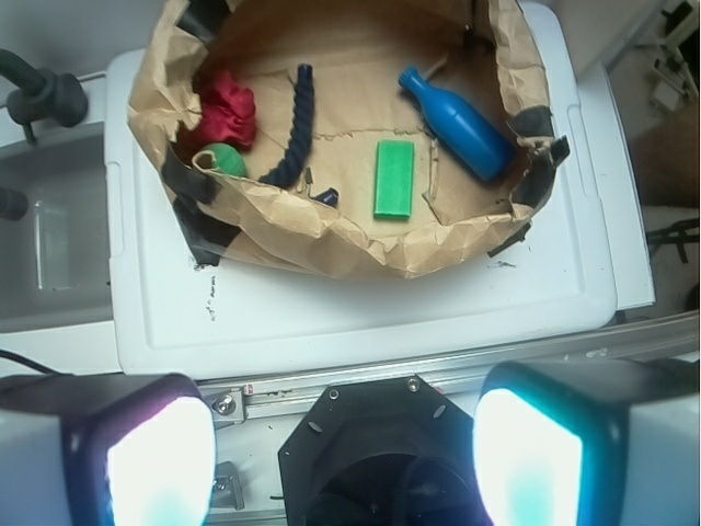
<question>Next: overall length of the block near (394, 179).
[A] 41 millimetres
[B] 17 millimetres
[C] 65 millimetres
[D] 26 millimetres</question>
<answer>[C]</answer>
<question>Measure the width of the block near (394, 179) from the image.
[A] 30 millimetres
[B] 54 millimetres</question>
<answer>[A]</answer>
<question>From this vantage point, how far off is the bottle near (460, 123)?
[A] 270 millimetres
[B] 65 millimetres
[C] 132 millimetres</question>
<answer>[A]</answer>
